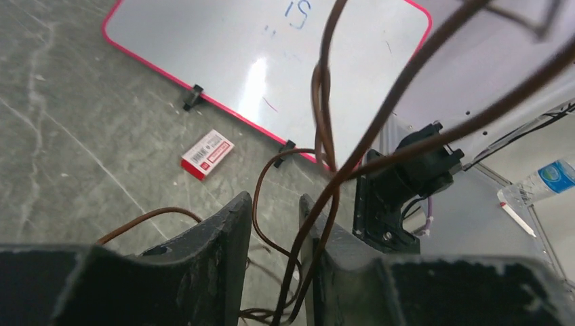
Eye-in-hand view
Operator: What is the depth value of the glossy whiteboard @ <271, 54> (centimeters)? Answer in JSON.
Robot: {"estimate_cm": 42.9}
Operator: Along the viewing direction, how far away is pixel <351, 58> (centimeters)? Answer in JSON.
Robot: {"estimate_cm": 43.8}
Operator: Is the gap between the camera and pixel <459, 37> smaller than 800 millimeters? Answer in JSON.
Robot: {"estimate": true}
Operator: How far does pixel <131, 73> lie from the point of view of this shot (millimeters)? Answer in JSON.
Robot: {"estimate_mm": 413}
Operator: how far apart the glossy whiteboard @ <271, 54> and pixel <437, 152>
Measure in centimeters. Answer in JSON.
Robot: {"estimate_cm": 27.1}
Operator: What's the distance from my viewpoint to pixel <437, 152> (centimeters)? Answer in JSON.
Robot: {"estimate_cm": 39.6}
